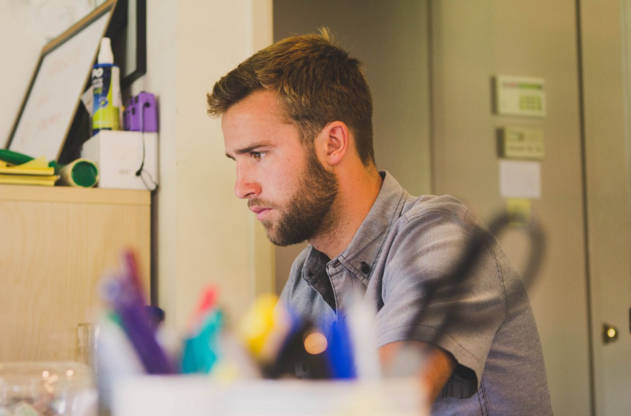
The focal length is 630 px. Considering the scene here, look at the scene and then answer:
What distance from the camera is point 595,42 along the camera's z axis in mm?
2027

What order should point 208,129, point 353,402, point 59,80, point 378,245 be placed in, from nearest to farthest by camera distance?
1. point 353,402
2. point 378,245
3. point 208,129
4. point 59,80

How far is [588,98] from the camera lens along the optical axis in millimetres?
2008

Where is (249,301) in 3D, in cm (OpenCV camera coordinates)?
(-15, 22, 147)

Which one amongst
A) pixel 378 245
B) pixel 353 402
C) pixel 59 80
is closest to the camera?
pixel 353 402

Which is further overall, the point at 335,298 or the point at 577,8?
the point at 577,8

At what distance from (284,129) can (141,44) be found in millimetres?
664

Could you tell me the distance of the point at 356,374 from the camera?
0.89 feet

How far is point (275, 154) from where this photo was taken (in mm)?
1164

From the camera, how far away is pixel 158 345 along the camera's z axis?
10.7 inches

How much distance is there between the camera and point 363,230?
1.12m

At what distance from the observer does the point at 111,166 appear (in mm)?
1485

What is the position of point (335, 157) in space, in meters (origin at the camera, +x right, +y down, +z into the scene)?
(0.04, -0.10, 1.19)

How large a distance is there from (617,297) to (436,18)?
3.36 feet

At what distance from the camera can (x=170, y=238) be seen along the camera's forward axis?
4.70 ft

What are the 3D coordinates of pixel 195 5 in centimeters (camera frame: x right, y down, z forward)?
(-28, -47, 146)

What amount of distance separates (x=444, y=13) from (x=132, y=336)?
6.01 ft

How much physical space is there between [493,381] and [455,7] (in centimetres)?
135

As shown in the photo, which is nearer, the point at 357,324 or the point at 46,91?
the point at 357,324

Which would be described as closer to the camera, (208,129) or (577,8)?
(208,129)

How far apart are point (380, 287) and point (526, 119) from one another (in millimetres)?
1185

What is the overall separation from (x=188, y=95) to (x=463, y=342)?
1085 mm

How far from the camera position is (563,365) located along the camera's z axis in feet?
6.29
